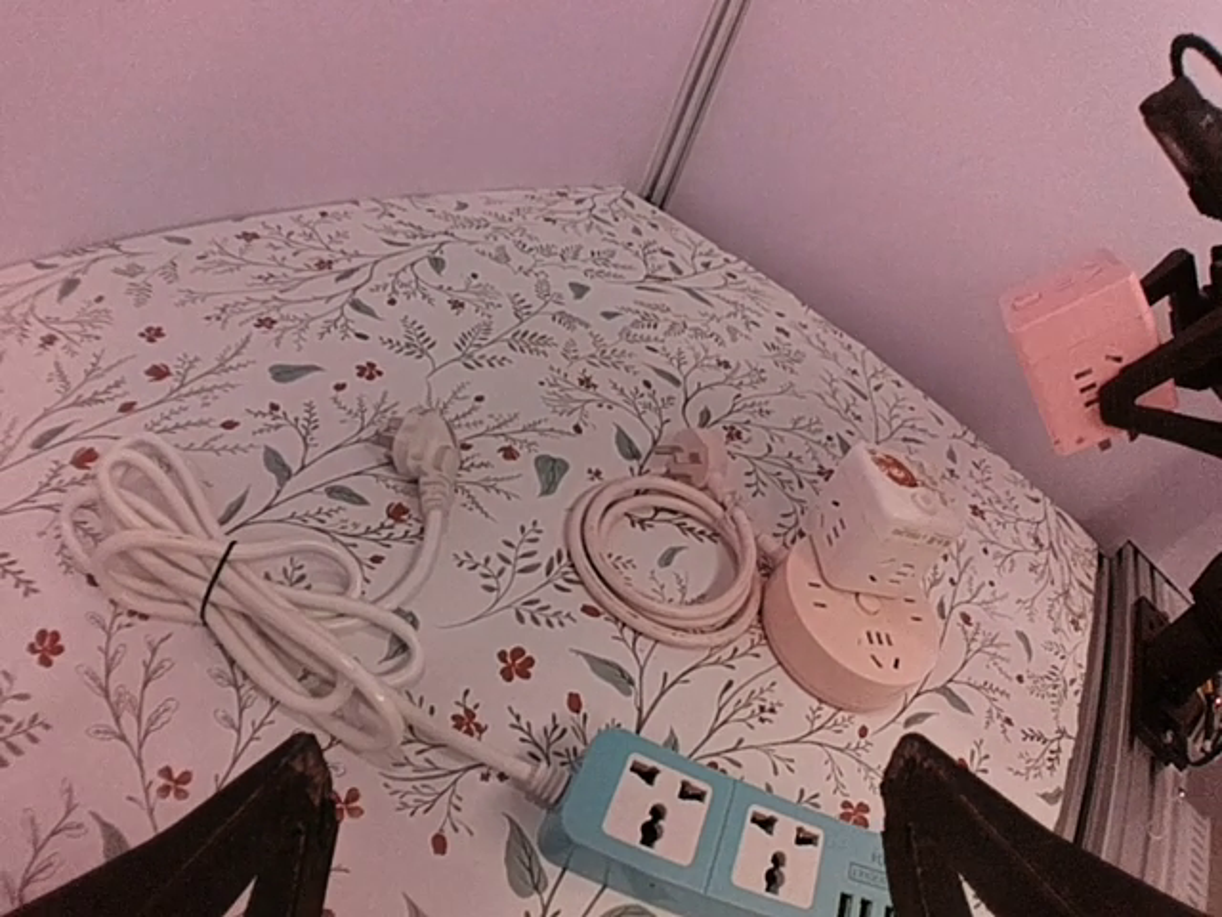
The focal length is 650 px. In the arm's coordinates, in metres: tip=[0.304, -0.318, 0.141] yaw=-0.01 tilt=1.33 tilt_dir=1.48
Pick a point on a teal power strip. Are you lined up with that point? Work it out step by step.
Teal power strip: pixel (684, 839)
Spot straight below the gripper: (469, 913)
Error right in the image: about 0.066 m
Error up in the image: about 0.027 m
Image right, in the arm's axes = (cos(yaw), sin(yaw)) = (cos(-0.01), sin(-0.01)) = (1.000, -0.010)
Image up, in the arm's axes = (-sin(yaw), cos(yaw)) = (0.010, 1.000)
Move = error right * image right + error up * image up = 0.066 * (1.000, -0.010) + 0.027 * (0.010, 1.000) = (0.066, 0.026) m
Target = tip + move = (0.304, -0.318) + (0.066, 0.026) = (0.370, -0.292) m
Distance to move = sqrt(0.066^2 + 0.026^2) = 0.071 m
Lined up (within 0.02 m)? 0.071 >= 0.02, so no
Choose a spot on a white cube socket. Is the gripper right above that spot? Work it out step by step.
White cube socket: pixel (884, 516)
Spot straight below the gripper: (469, 913)
Error right in the image: about 0.155 m
Error up in the image: about 0.161 m
Image right, in the arm's axes = (cos(yaw), sin(yaw)) = (cos(-0.01), sin(-0.01)) = (1.000, -0.010)
Image up, in the arm's axes = (-sin(yaw), cos(yaw)) = (0.010, 1.000)
Move = error right * image right + error up * image up = 0.155 * (1.000, -0.010) + 0.161 * (0.010, 1.000) = (0.157, 0.159) m
Target = tip + move = (0.304, -0.318) + (0.157, 0.159) = (0.461, -0.159) m
Distance to move = sqrt(0.157^2 + 0.159^2) = 0.223 m
Lined up (within 0.02 m)? 0.223 >= 0.02, so no
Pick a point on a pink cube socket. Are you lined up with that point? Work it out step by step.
Pink cube socket: pixel (1079, 323)
Spot straight below the gripper: (469, 913)
Error right in the image: about 0.164 m
Error up in the image: about 0.144 m
Image right, in the arm's axes = (cos(yaw), sin(yaw)) = (cos(-0.01), sin(-0.01)) = (1.000, -0.010)
Image up, in the arm's axes = (-sin(yaw), cos(yaw)) = (0.010, 1.000)
Move = error right * image right + error up * image up = 0.164 * (1.000, -0.010) + 0.144 * (0.010, 1.000) = (0.165, 0.142) m
Target = tip + move = (0.304, -0.318) + (0.165, 0.142) = (0.469, -0.176) m
Distance to move = sqrt(0.165^2 + 0.142^2) = 0.218 m
Lined up (within 0.02 m)? 0.218 >= 0.02, so no
